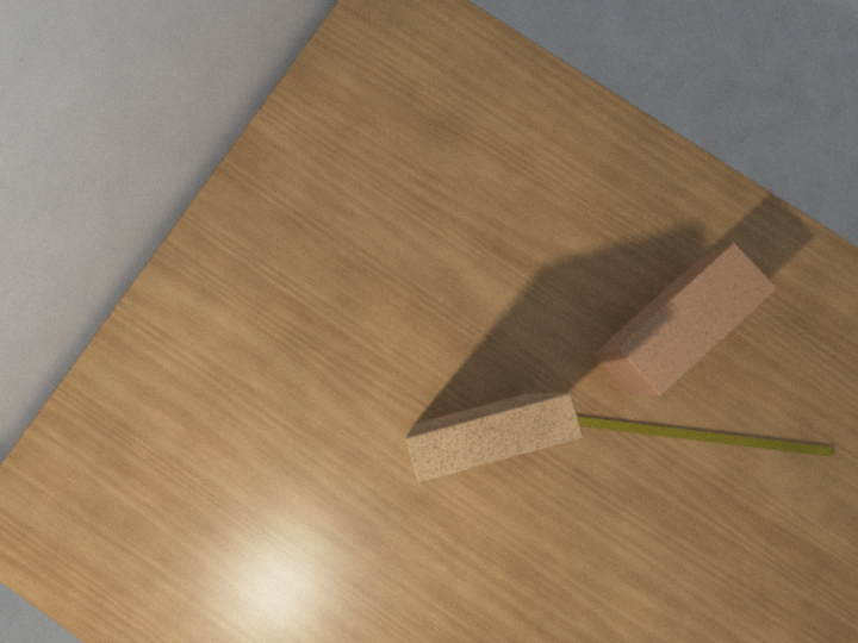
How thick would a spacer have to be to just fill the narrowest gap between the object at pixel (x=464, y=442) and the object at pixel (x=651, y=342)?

around 2.9 inches

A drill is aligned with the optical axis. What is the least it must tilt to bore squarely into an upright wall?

around 84 deg

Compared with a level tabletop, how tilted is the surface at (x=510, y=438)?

around 0 deg

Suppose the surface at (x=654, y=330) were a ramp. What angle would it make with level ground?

around 0 deg

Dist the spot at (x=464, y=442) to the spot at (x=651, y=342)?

around 8.4 inches

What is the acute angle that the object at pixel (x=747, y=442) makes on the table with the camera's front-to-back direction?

around 83 deg

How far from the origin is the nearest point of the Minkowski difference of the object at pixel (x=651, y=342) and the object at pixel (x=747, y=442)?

around 0.9 inches

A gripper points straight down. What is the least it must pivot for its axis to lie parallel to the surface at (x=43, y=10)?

around 0 deg

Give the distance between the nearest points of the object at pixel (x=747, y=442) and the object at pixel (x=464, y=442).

around 0.4 inches

